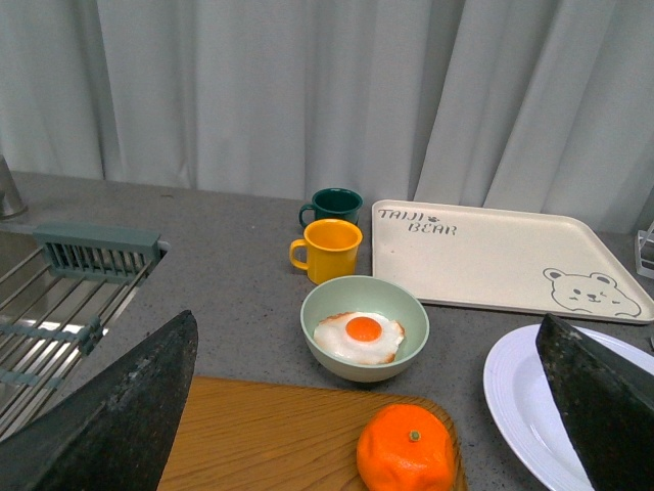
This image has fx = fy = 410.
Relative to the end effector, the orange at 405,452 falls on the right.
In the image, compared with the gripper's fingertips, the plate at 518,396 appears lower.
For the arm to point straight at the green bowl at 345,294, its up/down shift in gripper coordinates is 21.5 cm down.
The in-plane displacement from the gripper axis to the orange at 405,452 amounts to 4.7 cm to the right and 20.6 cm down.
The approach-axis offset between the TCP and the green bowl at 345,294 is 31.1 cm.
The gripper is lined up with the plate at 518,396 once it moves 17.7 cm to the right and 25.2 cm down.
